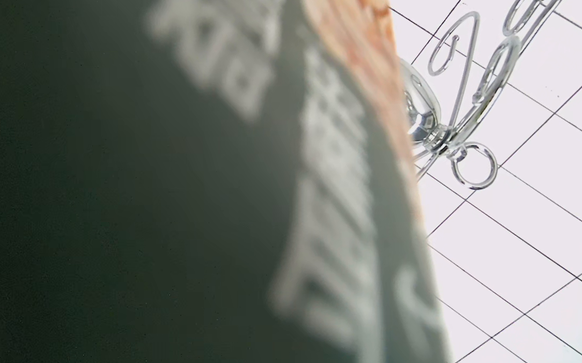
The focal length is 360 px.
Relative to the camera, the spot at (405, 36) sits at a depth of 20.5 inches.
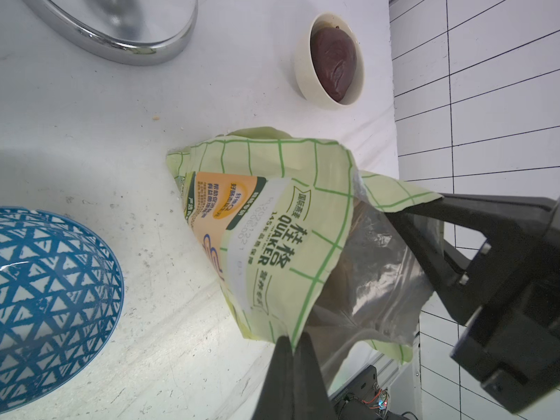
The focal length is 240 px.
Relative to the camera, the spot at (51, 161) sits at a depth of 7.7 inches.
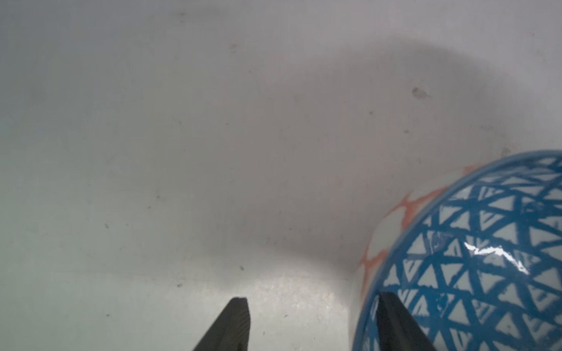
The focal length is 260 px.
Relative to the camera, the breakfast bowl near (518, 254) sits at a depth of 4.6 inches.
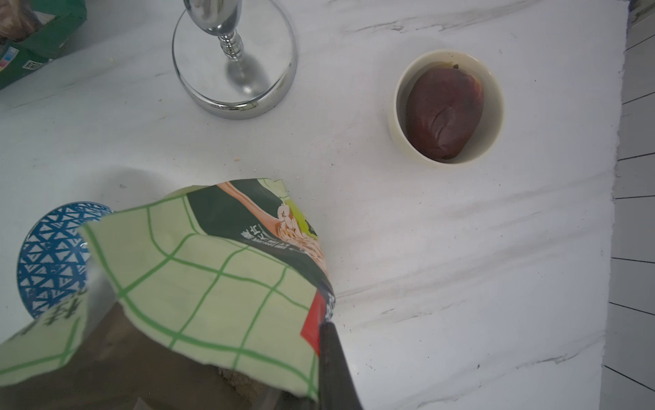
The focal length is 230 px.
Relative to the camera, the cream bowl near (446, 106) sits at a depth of 8.7 inches.
